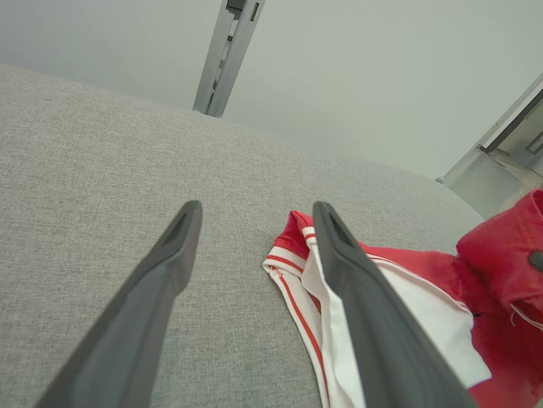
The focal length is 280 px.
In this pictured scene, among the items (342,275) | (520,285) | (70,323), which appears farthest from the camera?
(520,285)

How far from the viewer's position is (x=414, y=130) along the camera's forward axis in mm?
931

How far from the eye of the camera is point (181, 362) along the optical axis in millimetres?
146

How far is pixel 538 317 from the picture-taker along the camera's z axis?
218mm

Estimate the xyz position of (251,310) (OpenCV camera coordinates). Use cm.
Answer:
(-1.3, 7.1, 18.3)

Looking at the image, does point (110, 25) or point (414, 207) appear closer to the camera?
point (414, 207)

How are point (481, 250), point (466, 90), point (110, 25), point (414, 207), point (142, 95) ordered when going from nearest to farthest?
point (481, 250)
point (414, 207)
point (110, 25)
point (142, 95)
point (466, 90)

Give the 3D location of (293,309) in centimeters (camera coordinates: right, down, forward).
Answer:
(1.6, 7.4, 19.8)

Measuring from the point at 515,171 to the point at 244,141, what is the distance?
449.2cm

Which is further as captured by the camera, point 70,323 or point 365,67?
point 365,67

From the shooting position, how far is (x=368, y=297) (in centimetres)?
7.1

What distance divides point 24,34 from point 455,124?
3.940 ft

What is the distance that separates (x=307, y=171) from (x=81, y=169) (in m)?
0.253

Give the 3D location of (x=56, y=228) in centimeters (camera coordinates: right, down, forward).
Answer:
(-13.4, 1.6, 16.0)

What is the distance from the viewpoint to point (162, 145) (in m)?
0.267

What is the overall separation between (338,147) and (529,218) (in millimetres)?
693

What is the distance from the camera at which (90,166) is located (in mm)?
206

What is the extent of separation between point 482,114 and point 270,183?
1.022 meters

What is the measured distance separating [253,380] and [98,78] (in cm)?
63.8

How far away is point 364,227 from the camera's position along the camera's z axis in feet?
1.039

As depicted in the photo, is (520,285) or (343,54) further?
(343,54)

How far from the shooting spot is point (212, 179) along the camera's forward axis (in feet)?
0.856

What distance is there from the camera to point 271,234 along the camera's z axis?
241 millimetres
